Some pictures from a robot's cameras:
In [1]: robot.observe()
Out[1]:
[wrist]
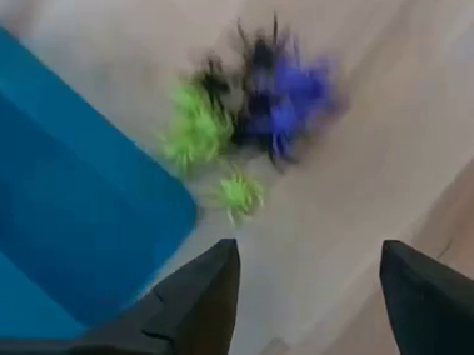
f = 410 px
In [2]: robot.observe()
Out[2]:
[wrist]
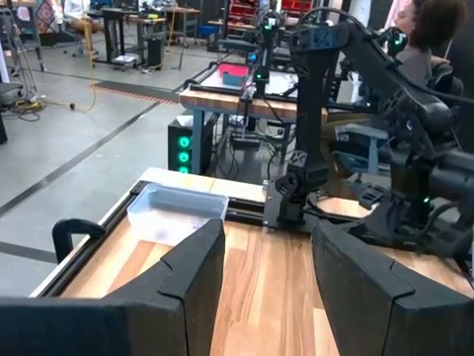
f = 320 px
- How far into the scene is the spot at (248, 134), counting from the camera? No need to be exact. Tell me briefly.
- About 270 centimetres from the camera.
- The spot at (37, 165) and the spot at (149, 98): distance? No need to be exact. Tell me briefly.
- Around 214 centimetres.
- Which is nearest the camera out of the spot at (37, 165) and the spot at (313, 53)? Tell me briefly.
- It looks like the spot at (313, 53) is nearer.
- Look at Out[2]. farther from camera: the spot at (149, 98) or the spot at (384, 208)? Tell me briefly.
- The more distant is the spot at (149, 98).
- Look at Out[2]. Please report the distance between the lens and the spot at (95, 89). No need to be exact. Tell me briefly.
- Maybe 461 centimetres.
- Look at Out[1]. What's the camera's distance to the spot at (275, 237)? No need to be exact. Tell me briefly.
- Its depth is about 21 centimetres.
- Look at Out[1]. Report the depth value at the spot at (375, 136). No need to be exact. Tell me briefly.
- 19 centimetres from the camera.
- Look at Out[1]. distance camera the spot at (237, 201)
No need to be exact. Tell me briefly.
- I'd say 21 centimetres.
